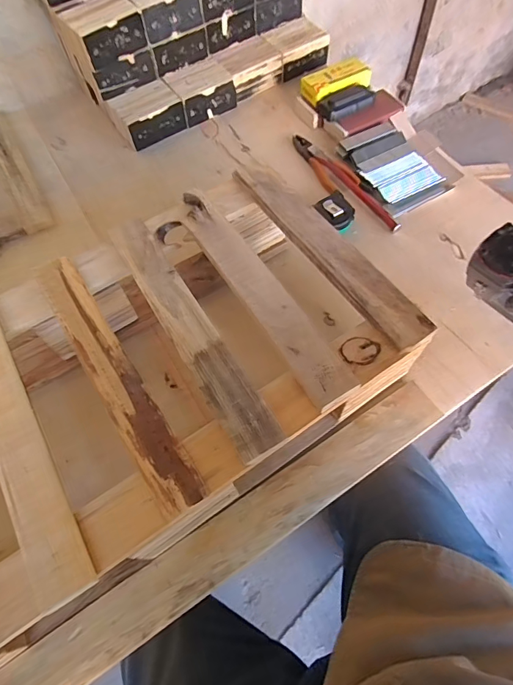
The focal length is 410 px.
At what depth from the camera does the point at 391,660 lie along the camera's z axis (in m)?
0.41

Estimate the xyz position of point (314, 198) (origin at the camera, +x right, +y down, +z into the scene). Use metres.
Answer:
(0.104, -0.256, 0.737)

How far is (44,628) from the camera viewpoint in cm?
43.8

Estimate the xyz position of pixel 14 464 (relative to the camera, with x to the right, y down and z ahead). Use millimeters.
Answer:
(-230, 116, 393)

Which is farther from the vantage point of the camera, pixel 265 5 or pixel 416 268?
pixel 265 5

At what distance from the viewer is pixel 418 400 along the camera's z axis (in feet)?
1.78

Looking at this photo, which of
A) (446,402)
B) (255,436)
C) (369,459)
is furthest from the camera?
(446,402)

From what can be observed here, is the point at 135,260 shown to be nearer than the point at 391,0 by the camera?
Yes

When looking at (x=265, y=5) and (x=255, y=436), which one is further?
(x=265, y=5)

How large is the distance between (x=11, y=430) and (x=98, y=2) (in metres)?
0.77

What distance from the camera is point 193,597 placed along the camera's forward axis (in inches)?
17.46

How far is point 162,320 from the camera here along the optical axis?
46.7 centimetres

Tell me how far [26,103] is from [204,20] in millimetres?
415

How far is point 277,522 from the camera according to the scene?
0.47 metres

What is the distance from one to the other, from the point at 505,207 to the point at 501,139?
119.4cm

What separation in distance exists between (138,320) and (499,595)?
22.22 inches

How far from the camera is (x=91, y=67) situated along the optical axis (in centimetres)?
73.3

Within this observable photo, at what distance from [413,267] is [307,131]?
1.175ft

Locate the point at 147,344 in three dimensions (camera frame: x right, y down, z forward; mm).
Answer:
(-158, 3, 600)

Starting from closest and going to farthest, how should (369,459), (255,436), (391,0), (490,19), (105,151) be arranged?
(255,436) < (369,459) < (105,151) < (391,0) < (490,19)

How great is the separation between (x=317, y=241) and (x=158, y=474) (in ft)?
1.07

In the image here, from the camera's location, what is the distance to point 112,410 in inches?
16.51

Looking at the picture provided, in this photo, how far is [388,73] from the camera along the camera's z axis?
137.2 cm
